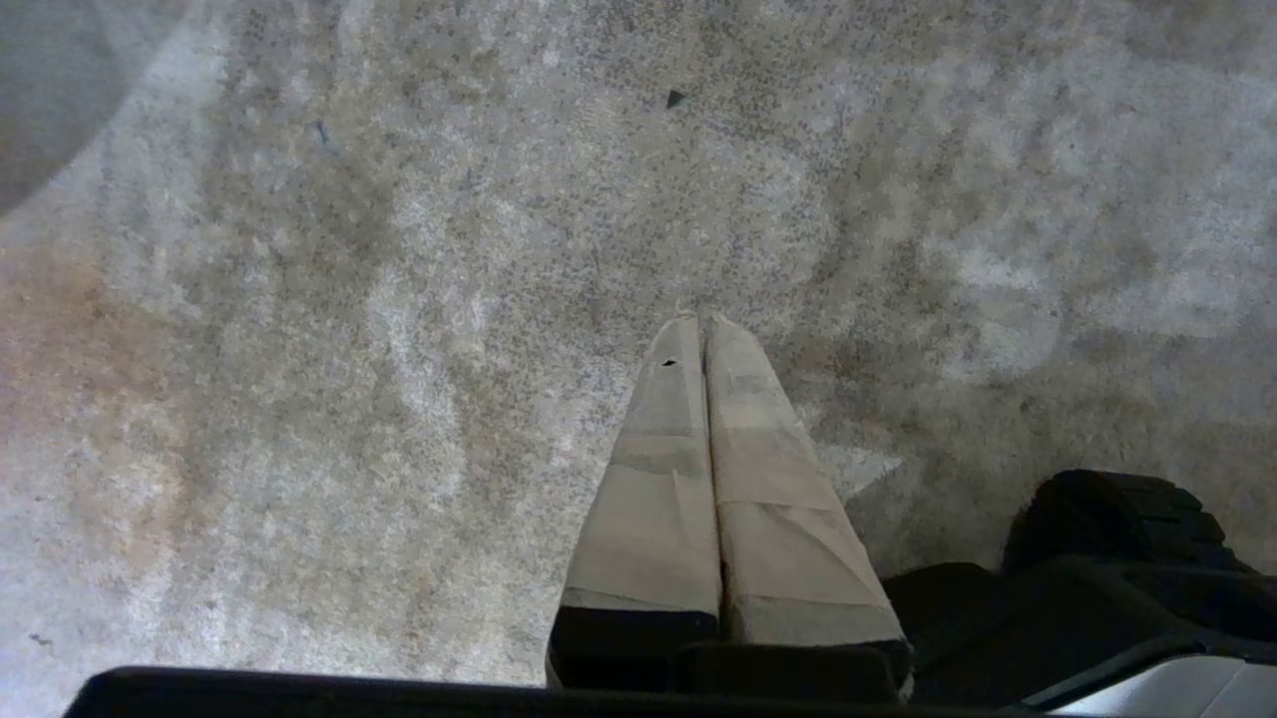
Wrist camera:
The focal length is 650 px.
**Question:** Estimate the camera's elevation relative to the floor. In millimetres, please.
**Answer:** 481 mm.

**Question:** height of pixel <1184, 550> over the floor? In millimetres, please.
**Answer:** 119 mm.

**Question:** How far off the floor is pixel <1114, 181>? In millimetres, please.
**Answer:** 0 mm.

